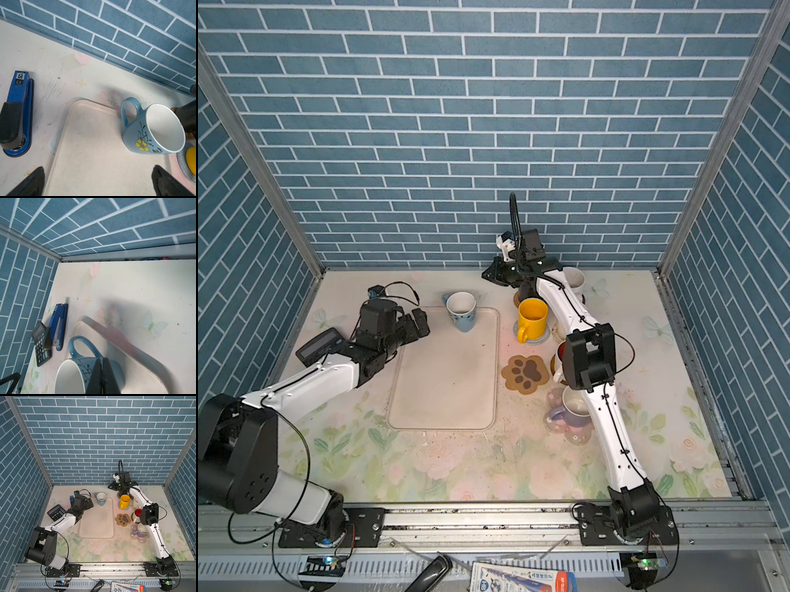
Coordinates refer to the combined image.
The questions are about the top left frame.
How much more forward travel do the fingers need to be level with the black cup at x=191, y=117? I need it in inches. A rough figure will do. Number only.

8

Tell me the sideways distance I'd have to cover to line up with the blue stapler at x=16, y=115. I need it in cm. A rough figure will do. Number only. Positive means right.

-13

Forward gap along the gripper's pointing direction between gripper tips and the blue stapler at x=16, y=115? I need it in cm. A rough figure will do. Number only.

9

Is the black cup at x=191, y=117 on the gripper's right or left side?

right

